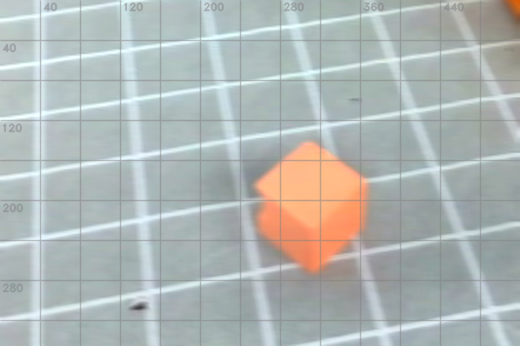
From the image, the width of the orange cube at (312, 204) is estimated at 53 millimetres.
